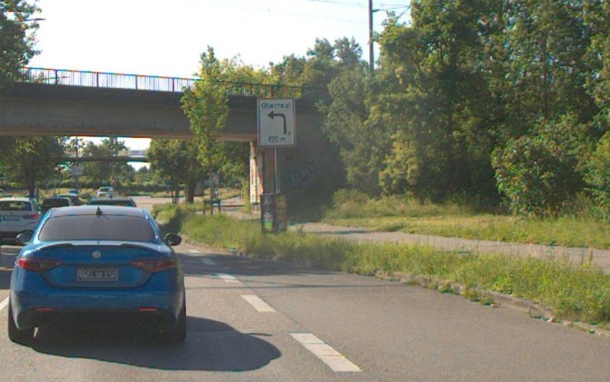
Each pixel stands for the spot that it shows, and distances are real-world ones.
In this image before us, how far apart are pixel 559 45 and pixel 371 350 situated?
52.4m

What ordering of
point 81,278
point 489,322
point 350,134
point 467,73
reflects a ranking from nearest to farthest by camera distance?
1. point 81,278
2. point 489,322
3. point 467,73
4. point 350,134

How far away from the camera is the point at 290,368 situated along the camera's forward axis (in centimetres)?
1164

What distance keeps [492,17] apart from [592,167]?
1145 inches

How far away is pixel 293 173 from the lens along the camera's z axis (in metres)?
71.0

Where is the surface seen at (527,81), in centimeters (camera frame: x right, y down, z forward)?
(1019, -482, 6056)

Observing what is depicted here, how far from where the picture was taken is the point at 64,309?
12.1 meters

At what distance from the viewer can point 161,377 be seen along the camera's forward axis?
36.0ft

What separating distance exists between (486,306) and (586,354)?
5344 mm

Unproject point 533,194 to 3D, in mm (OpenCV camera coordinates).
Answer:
(6188, 103, 35766)

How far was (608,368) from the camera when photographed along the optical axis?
12.0 metres

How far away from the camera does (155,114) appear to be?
210 ft

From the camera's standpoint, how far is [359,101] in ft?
218

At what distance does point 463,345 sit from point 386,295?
659 cm

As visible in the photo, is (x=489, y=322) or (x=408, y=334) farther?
(x=489, y=322)

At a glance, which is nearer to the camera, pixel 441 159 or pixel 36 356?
pixel 36 356

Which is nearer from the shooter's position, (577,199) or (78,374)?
(78,374)

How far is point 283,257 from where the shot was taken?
30.6 meters

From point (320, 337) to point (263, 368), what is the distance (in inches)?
101

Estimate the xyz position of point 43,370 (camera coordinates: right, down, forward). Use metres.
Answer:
(-2.40, 1.58, 11.59)

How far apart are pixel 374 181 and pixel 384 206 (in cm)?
487

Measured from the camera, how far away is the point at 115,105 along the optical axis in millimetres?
61593

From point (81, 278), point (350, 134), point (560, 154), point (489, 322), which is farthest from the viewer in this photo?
point (350, 134)
